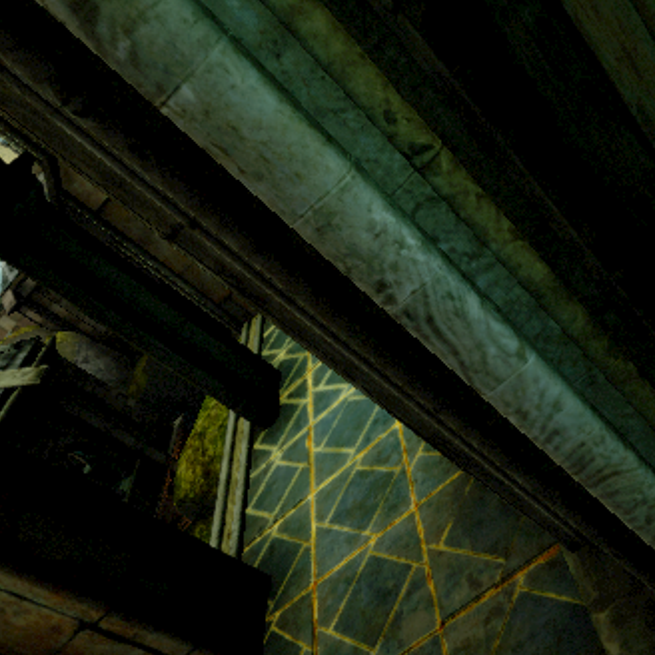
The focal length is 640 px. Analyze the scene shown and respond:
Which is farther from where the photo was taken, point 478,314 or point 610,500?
point 610,500

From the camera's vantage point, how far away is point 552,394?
133cm

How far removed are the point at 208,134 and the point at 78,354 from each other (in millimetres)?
28953

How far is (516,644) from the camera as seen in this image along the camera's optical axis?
9.83 feet

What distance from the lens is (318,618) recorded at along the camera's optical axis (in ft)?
14.3

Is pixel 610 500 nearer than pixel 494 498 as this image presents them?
Yes

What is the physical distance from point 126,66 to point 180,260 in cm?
866

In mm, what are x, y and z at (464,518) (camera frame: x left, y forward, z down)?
(-868, 3837, 1207)

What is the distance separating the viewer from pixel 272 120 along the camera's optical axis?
3.47 feet

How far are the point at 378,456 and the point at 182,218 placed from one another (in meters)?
3.54

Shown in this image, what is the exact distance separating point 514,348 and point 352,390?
15.9 ft

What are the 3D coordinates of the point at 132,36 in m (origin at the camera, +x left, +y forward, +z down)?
(0.26, 1.00, -0.40)

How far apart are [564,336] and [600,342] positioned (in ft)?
0.27

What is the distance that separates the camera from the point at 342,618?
13.6 feet

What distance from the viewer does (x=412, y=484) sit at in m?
4.47

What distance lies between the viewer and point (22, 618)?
4.13 metres

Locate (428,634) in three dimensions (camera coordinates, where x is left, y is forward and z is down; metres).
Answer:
(-0.58, 3.49, 1.77)

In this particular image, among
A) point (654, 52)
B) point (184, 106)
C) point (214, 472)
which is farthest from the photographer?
point (214, 472)

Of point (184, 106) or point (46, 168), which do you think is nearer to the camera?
point (184, 106)

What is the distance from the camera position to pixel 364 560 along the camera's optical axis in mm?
4355

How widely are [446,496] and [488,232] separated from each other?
10.4 ft

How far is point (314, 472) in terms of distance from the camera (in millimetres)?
5664

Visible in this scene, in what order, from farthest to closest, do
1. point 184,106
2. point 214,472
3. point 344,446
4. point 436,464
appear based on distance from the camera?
point 214,472 > point 344,446 > point 436,464 > point 184,106
